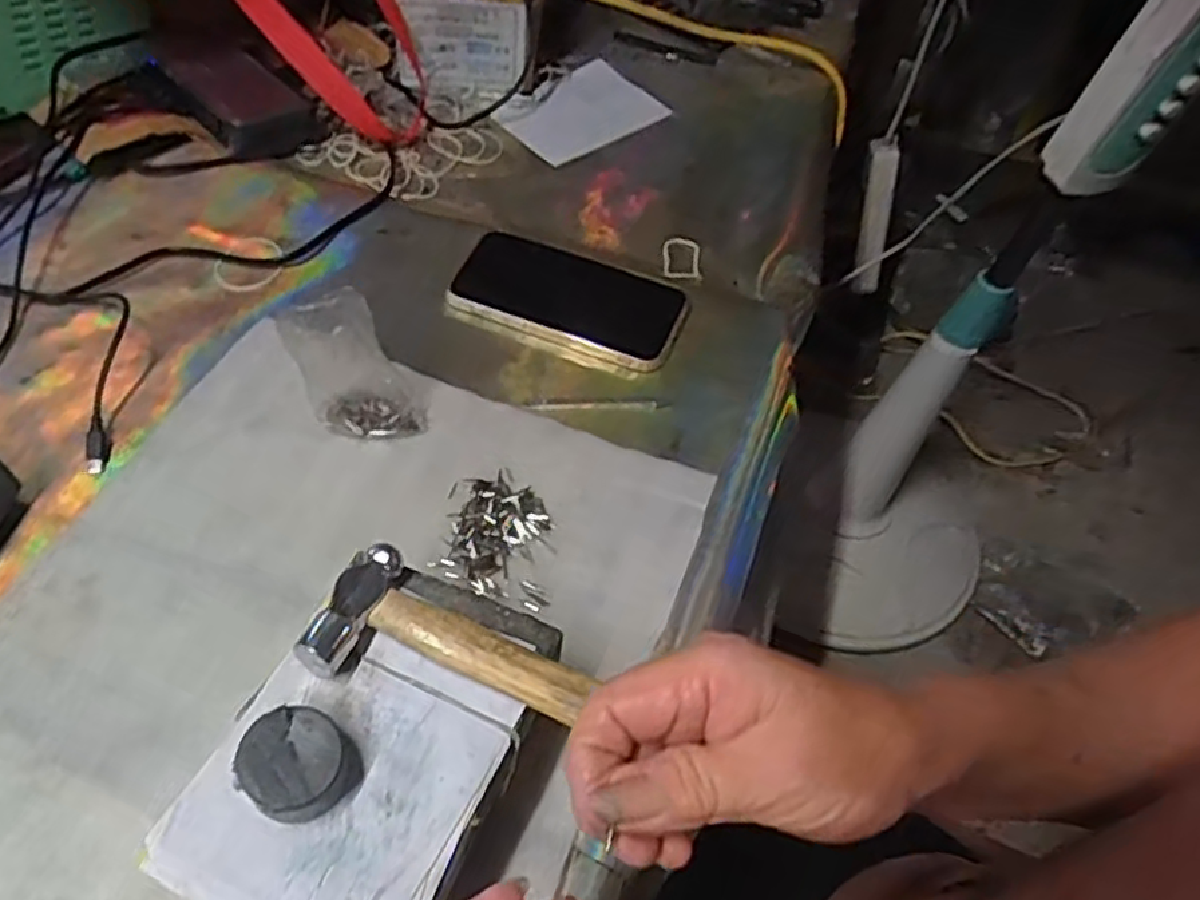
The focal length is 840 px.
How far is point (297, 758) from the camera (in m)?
0.299
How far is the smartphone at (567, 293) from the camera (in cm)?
55.8
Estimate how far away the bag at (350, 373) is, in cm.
46.3
